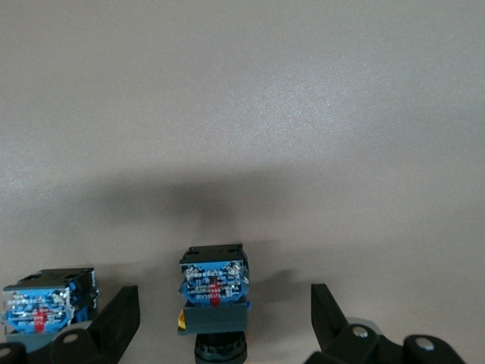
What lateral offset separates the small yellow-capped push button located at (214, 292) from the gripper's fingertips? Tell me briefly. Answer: Should be 5 millimetres to the left.
